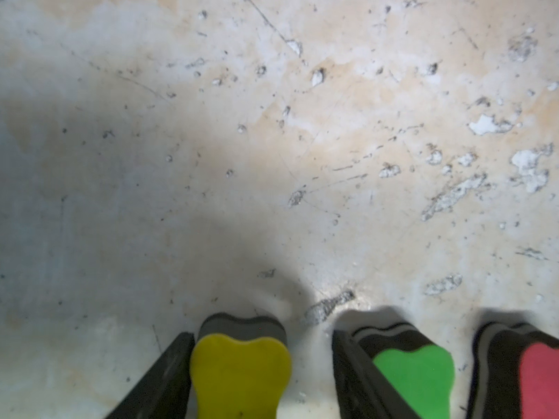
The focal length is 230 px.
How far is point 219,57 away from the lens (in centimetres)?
9.9

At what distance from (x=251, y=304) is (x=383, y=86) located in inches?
4.43

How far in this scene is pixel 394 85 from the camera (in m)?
0.113

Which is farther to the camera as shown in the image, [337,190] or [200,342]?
[337,190]

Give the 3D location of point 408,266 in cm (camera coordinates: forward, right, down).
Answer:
(11.8, 6.3, 2.6)

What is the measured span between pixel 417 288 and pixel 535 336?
0.197 ft

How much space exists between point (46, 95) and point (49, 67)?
0.010 meters

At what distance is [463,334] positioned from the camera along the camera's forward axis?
4.91 inches

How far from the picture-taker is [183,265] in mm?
99

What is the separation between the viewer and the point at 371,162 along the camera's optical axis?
112mm

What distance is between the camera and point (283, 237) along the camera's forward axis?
0.106m

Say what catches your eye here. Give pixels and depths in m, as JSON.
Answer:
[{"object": "yellow eraser", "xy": [240, 370], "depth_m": 0.081}, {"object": "green eraser", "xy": [415, 374], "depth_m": 0.098}]

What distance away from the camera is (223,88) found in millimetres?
99

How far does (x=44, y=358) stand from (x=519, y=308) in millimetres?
228

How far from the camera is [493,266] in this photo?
126 millimetres

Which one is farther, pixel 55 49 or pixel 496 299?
pixel 496 299

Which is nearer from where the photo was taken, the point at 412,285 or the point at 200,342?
the point at 200,342

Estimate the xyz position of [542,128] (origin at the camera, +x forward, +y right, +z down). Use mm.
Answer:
(128, 135, -39)
